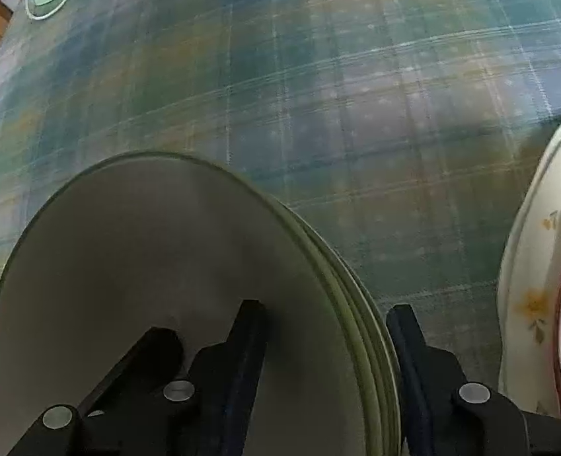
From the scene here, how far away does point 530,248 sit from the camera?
4.40 inches

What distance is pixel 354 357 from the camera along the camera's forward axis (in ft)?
0.23

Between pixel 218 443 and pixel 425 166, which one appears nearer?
pixel 218 443

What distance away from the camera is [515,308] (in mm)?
110

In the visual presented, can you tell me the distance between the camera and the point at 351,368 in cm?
7.1

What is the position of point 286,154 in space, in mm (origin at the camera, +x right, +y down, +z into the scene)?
(3, -36, 200)

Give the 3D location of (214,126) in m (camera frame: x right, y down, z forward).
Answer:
(-0.037, -0.056, 0.220)

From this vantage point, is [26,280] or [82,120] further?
[82,120]

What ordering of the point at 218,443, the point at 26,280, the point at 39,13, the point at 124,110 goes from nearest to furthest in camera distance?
1. the point at 218,443
2. the point at 26,280
3. the point at 124,110
4. the point at 39,13

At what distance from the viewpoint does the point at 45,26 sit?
0.34m

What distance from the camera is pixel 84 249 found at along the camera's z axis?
0.387 feet

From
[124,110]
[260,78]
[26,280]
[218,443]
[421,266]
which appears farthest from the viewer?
[124,110]

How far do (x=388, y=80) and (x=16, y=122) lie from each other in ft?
1.05

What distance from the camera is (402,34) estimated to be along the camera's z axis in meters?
0.20

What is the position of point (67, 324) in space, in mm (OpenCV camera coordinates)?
(-73, 33, 122)

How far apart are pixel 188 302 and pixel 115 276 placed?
2.6 cm

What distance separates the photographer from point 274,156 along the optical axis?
202mm

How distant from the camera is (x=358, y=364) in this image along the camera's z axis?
0.07 m

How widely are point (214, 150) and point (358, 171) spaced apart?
8.0cm

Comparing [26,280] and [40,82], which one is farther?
[40,82]

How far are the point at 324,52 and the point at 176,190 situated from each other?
0.15 metres

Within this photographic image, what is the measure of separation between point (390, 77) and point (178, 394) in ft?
0.58

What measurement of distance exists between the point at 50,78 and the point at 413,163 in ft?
1.02
